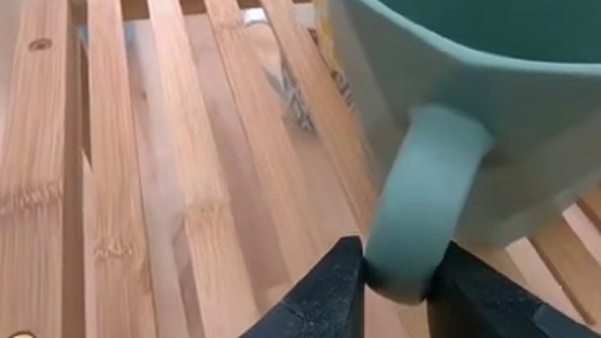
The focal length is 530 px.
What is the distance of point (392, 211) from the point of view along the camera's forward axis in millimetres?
90

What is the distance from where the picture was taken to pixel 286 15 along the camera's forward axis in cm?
25.7

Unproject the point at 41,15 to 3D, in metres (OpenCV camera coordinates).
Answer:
(-0.118, -0.070, 0.252)

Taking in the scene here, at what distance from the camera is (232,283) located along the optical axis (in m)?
0.16

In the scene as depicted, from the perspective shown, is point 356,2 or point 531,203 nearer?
point 356,2

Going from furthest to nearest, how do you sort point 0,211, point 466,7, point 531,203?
1. point 0,211
2. point 466,7
3. point 531,203

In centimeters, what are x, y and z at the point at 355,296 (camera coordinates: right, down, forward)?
(0.8, 1.9, 7.8)

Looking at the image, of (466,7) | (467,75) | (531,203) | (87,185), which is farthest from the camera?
(87,185)

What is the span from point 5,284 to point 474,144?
0.14m

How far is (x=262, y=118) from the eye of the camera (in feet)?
0.67

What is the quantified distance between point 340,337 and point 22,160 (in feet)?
0.53

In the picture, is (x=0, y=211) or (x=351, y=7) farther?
(x=0, y=211)

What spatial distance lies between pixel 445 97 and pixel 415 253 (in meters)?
0.03

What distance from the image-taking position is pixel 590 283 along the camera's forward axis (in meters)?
0.16

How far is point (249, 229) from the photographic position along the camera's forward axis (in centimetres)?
18.9

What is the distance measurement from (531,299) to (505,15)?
0.352ft

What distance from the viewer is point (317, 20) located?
0.832 ft

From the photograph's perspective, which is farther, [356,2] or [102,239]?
[102,239]

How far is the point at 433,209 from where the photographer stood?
0.09 metres

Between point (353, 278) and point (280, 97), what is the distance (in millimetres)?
146

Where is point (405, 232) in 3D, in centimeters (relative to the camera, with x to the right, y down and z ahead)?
(1.8, 1.1, 8.9)

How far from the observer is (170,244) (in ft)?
0.62
